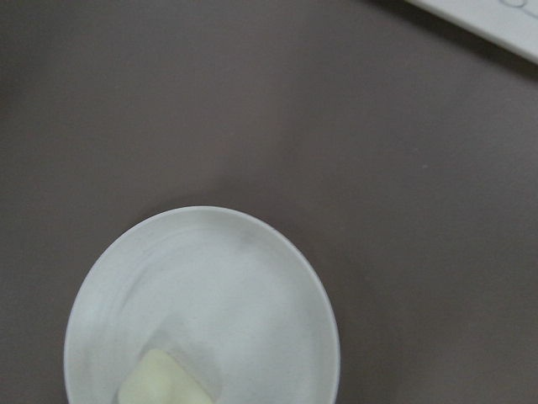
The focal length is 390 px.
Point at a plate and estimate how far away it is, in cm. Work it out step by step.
Location: (203, 284)
Opposite edges: (201, 206), (201, 385)
Size in pixels = 385 − 206 = 179 px
Physical size ≈ 12.9 cm
Distance = focal length × physical size ÷ size in pixels = 390 × 12.9 ÷ 179 = 28.1 cm
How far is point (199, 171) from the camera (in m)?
0.316
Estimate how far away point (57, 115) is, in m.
0.356
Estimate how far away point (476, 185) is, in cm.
27.1
